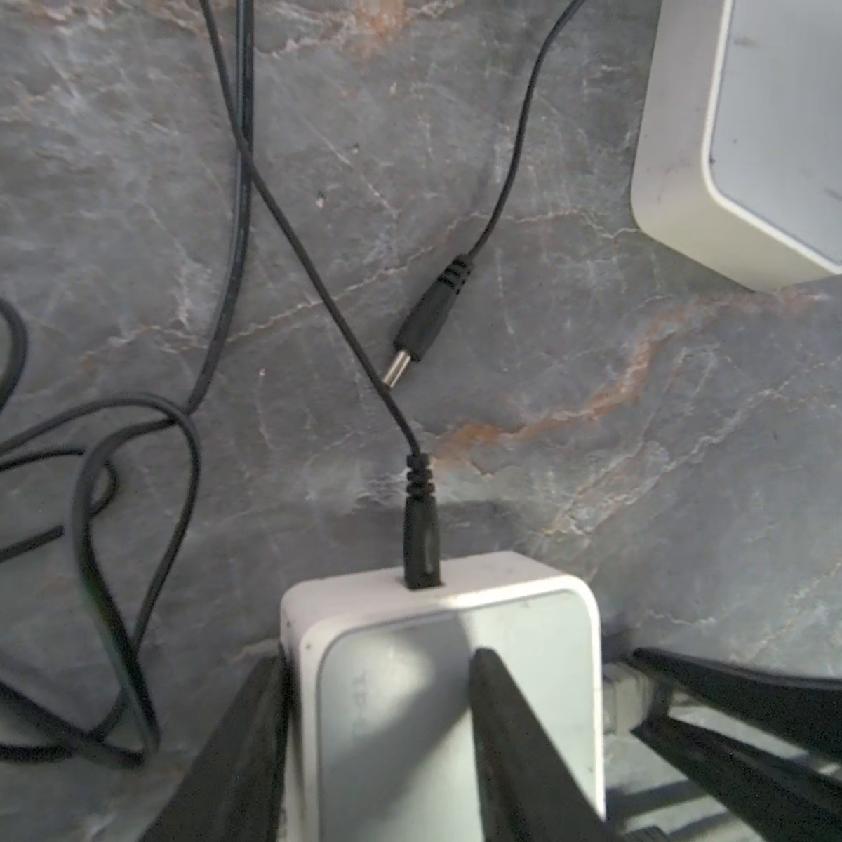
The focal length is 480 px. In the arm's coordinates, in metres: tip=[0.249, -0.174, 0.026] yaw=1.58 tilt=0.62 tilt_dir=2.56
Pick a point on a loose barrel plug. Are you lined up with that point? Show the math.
Loose barrel plug: at (421, 329)
Where the gripper would land if lowered straight down: (363, 688)
Offset right in the picture ≈ 0.019 m
Offset up in the picture ≈ 0.070 m
Picture right, in the arm's axes = (cos(yaw), sin(yaw)) = (cos(1.58), sin(1.58)) = (-0.009, 1.000)
Picture up, in the arm's axes = (-sin(yaw), cos(yaw)) = (-1.000, -0.009)
Move = offset right × picture right + offset up × picture up = 0.019 × (-0.009, 1.000) + 0.070 × (-1.000, -0.009) = (-0.070, 0.018) m
Goal = tip + move = (0.249, -0.174) + (-0.070, 0.018) = (0.179, -0.156) m
Length of the move = √((-0.070)² + 0.018²) = 0.072 m
Lined up (within 0.02 m)? 0.072 ≥ 0.02, so no
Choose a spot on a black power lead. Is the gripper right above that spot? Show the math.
Black power lead: at (419, 525)
Where the gripper would land if lowered straight down: (363, 688)
Offset right in the picture ≈ 0.014 m
Offset up in the picture ≈ 0.029 m
Picture right, in the arm's axes = (cos(yaw), sin(yaw)) = (cos(1.58), sin(1.58)) = (-0.009, 1.000)
Picture up, in the arm's axes = (-sin(yaw), cos(yaw)) = (-1.000, -0.009)
Move = offset right × picture right + offset up × picture up = 0.014 × (-0.009, 1.000) + 0.029 × (-1.000, -0.009) = (-0.029, 0.014) m
Goal = tip + move = (0.249, -0.174) + (-0.029, 0.014) = (0.220, -0.160) m
Length of the move = √((-0.029)² + 0.014²) = 0.032 m
Lined up (within 0.02 m)? 0.032 ≥ 0.02, so no
